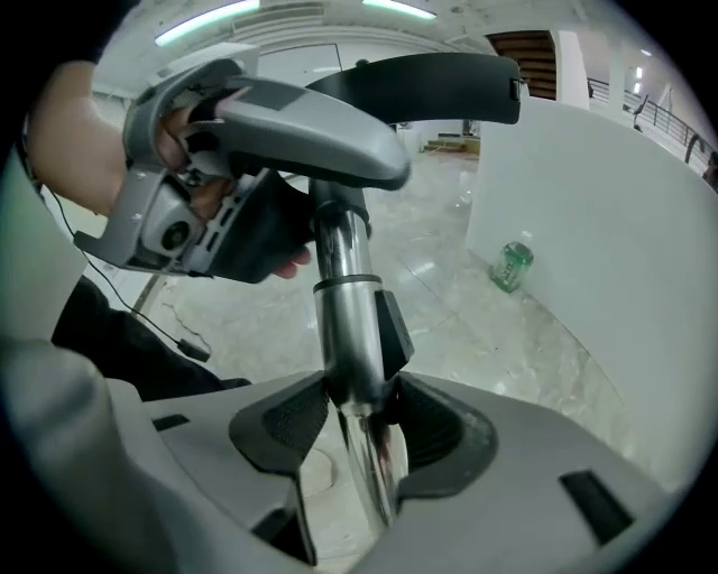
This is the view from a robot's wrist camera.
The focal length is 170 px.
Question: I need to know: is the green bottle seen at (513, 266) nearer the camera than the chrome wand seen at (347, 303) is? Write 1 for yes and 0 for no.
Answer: 0

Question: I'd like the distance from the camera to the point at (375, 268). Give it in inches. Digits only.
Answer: 26.8

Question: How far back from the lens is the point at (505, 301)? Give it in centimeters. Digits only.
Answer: 47.6

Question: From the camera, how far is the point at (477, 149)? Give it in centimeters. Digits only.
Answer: 257.3

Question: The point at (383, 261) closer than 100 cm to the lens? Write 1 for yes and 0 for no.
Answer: 1

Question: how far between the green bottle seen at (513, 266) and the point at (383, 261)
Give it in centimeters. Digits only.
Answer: 47.6

